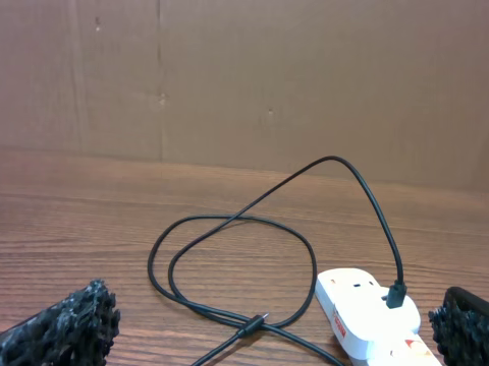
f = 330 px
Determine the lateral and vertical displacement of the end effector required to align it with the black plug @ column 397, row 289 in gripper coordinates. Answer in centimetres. right 9.2 centimeters, down 11.9 centimeters
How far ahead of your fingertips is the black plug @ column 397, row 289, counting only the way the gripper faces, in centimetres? 13.5 centimeters
